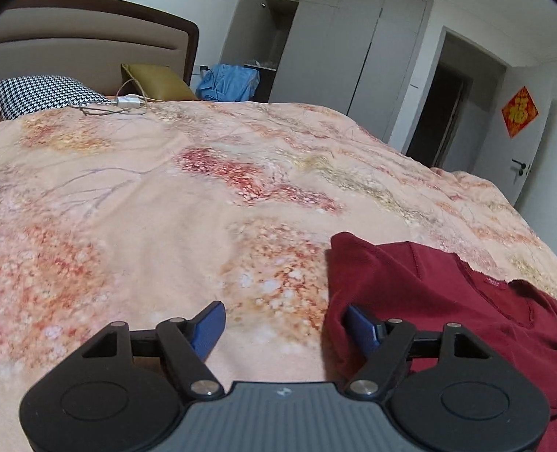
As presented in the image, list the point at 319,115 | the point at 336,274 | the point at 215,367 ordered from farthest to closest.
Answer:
the point at 319,115, the point at 336,274, the point at 215,367

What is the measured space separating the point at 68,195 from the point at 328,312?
24.1 centimetres

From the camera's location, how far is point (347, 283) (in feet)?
0.545

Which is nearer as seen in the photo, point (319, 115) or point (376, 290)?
point (376, 290)

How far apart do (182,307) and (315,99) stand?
9.120 feet

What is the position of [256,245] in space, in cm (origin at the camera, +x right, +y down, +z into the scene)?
(-1.7, 1.5, 20.8)

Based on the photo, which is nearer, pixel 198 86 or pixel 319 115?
pixel 319 115

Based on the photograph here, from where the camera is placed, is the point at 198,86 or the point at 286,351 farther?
the point at 198,86

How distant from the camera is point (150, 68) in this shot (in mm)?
1215

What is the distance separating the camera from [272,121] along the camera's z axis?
91.5cm

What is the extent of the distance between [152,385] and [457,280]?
0.315 m

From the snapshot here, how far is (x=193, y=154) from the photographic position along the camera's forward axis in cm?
39.0

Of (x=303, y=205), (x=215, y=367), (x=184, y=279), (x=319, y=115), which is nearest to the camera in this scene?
(x=215, y=367)

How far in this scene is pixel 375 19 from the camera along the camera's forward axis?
2.020 meters

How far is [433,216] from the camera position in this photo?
0.475 m

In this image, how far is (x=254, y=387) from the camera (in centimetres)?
5.9

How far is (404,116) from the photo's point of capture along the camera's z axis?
236.8cm

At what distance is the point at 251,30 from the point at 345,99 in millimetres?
1324

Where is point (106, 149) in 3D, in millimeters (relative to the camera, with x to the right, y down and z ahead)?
(-235, -108, 308)

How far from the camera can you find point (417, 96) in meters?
2.243

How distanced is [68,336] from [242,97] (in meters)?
2.490

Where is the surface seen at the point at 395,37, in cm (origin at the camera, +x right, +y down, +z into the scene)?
(114.6, -192.6, 204.6)

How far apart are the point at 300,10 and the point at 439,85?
8.330ft
